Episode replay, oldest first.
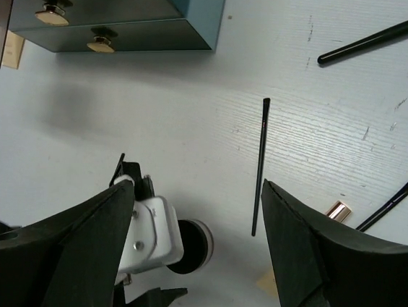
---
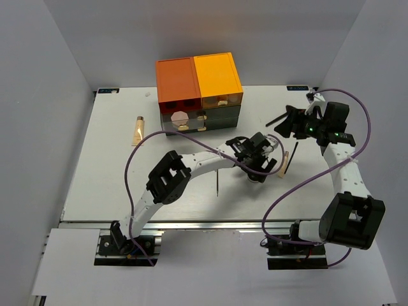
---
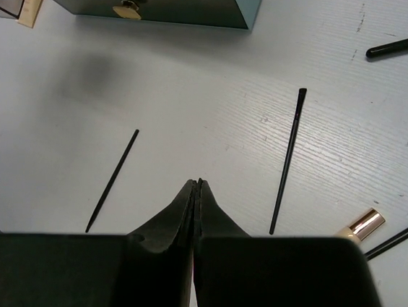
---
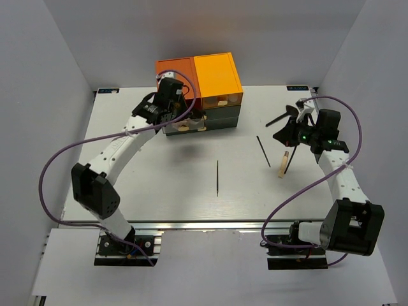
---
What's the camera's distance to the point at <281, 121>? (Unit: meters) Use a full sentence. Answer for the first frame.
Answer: The z-distance from the camera to the point at <281, 121> is 0.332 meters.
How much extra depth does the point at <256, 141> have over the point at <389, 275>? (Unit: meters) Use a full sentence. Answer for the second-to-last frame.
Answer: Along the viewing axis, the point at <256, 141> lies beyond the point at <389, 275> by 0.073 meters.
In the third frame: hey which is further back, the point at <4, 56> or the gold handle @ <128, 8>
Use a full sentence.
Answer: Comparing the gold handle @ <128, 8> and the point at <4, 56>, the more distant object is the point at <4, 56>.
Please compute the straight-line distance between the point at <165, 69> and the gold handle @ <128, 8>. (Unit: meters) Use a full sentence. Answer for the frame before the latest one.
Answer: distance from the point at <165, 69> to the gold handle @ <128, 8> is roughly 0.089 meters
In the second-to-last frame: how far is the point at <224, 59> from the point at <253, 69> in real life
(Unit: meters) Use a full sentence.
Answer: In the real scene, the point at <253, 69> and the point at <224, 59> are separated by 0.042 meters, point to point.
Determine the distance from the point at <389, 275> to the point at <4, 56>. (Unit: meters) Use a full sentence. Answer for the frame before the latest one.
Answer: distance from the point at <389, 275> to the point at <4, 56> is roughly 0.710 meters
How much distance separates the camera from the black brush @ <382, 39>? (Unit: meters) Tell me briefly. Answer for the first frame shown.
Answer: The depth of the black brush @ <382, 39> is 0.291 meters.
